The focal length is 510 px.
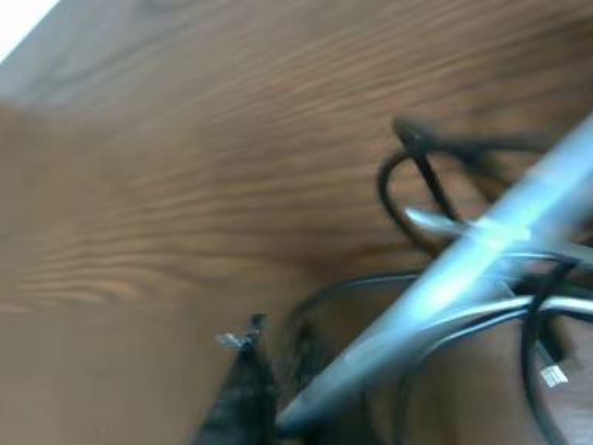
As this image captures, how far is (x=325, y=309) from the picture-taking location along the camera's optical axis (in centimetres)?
27.3

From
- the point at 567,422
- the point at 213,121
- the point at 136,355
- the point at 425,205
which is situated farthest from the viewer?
the point at 136,355

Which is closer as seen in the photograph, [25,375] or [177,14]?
[177,14]

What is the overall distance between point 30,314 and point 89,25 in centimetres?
30.9

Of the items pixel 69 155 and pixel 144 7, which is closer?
pixel 144 7

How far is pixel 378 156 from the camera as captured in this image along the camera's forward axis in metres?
0.259

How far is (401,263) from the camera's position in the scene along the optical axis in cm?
24.6

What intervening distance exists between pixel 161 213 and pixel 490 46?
0.255 m

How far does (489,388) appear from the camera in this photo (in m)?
0.216

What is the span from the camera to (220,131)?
13.51 inches

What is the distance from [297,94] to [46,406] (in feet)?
1.295

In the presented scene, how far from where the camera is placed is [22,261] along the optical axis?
553 millimetres

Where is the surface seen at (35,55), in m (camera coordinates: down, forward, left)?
(-0.204, 0.590, 0.319)

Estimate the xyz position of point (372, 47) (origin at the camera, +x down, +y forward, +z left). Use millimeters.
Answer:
(-93, 267, -40)

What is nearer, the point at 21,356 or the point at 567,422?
the point at 567,422

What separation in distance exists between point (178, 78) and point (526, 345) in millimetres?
298

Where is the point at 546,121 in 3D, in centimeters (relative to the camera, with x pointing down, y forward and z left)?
(-4.1, 20.9, -10.1)

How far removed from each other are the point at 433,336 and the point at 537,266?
0.055 meters

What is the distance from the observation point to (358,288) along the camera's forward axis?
26.1cm

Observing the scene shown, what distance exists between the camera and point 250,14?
0.334 meters

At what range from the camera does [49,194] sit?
0.522 m

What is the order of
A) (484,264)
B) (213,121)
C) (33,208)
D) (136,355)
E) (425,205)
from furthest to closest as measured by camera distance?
(33,208) > (136,355) > (213,121) > (425,205) > (484,264)

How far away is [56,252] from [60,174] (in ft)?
0.266
